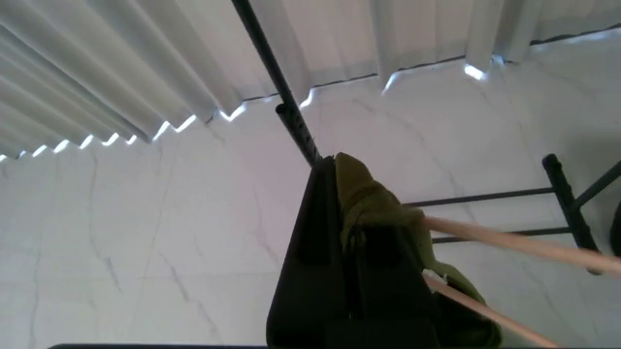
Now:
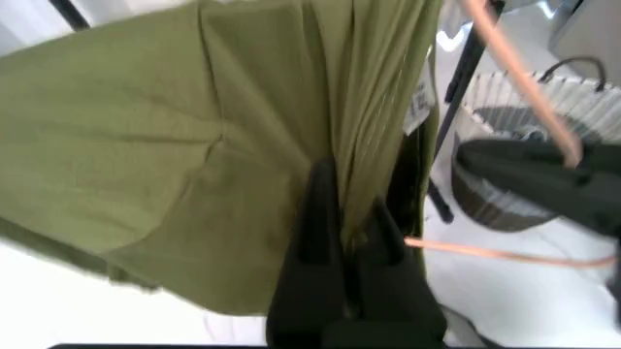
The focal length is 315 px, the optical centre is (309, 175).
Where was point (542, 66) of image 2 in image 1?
out of view
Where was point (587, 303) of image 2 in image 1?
out of view
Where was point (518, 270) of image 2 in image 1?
out of view
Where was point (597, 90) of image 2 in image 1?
out of view
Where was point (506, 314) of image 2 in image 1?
out of view
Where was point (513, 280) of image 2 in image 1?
out of view
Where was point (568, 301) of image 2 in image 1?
out of view
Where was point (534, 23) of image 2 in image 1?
out of view
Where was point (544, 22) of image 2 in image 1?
out of view
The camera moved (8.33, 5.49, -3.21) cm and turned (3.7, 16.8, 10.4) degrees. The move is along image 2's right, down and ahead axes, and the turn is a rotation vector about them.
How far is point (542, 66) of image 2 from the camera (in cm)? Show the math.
Same point in image 1: out of view, so can't triangulate
Estimated depth ≈ 145.2 cm
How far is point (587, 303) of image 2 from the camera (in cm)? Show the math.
Same point in image 1: out of view, so can't triangulate
Estimated depth ≈ 100.4 cm
